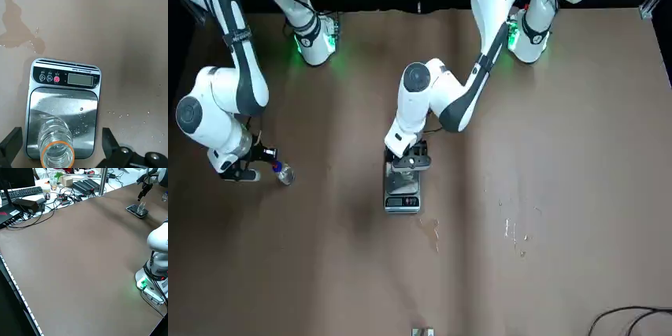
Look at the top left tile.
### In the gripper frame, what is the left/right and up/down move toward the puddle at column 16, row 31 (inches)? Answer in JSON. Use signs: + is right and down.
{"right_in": -4.2, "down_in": -5.7}

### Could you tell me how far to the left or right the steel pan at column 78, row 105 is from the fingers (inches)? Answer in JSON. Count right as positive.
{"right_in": 0.9}

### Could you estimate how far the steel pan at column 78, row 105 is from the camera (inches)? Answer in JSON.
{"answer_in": 10.7}

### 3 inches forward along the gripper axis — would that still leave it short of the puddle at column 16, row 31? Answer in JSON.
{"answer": true}

